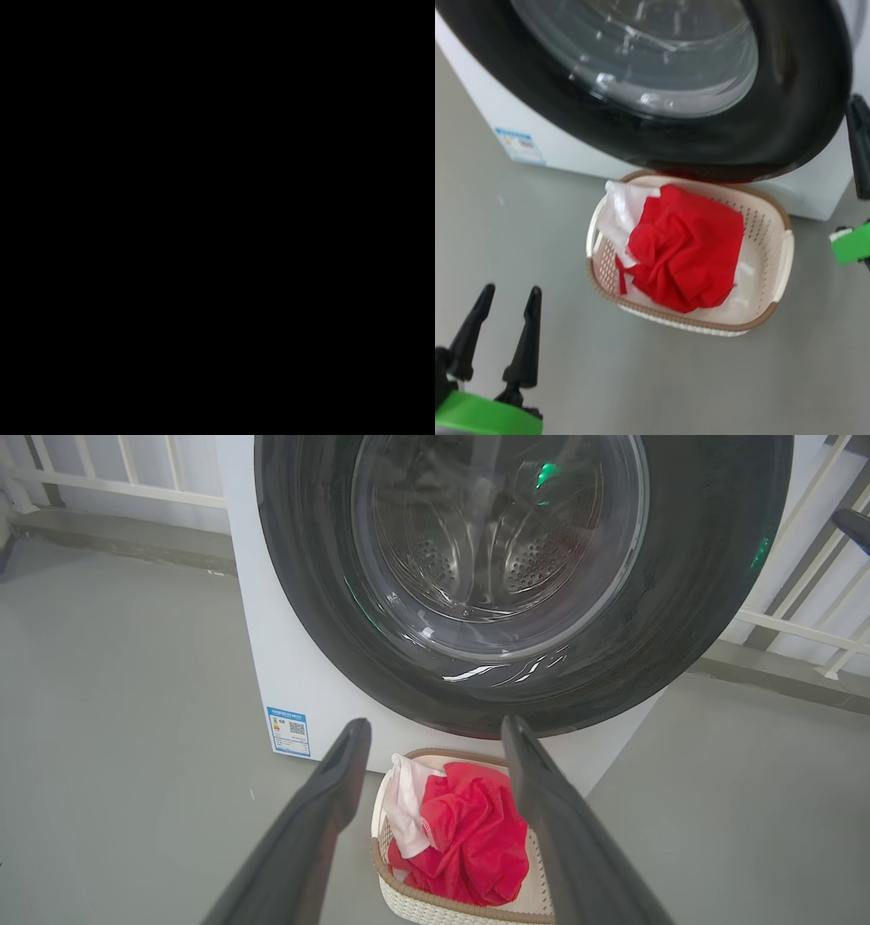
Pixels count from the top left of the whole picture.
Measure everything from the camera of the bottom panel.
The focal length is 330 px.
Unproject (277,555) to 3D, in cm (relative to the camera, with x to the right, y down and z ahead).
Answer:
(-18.9, -16.5, 38.0)

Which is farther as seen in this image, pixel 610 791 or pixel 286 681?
pixel 610 791

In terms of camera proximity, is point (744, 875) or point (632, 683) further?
point (744, 875)

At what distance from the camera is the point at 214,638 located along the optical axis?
94.6 cm

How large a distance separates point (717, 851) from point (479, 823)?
580 mm

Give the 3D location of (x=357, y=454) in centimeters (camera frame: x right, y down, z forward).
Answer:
(-8.9, -26.2, 34.9)

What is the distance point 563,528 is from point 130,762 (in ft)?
2.71

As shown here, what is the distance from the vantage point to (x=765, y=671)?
127.6 cm

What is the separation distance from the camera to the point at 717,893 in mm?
591

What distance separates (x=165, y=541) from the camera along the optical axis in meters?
1.23

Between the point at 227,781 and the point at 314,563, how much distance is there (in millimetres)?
458

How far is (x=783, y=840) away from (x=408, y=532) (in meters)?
1.02

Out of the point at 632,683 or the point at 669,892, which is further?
the point at 669,892

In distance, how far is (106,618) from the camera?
3.095 feet

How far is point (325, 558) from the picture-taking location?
1.272ft

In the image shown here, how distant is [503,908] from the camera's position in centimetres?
47.1

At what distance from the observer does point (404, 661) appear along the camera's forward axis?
44.6 centimetres

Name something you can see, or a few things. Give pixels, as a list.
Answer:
- white railing (95, 483)
